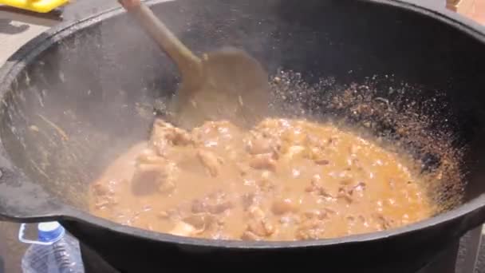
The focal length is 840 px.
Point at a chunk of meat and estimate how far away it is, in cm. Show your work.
Pixel: (155, 178)
Edges: (132, 183), (179, 173)
Size in pixels = sqrt((179 - 132)**2 + (183 - 173)**2) = 48 px
Real size ~ 7.2 cm
Depth = focal length * real size / size in pixels = 840 * 7.2 / 48 = 126.0 cm
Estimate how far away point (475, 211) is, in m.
0.89
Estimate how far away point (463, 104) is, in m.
1.22
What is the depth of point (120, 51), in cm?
129.0
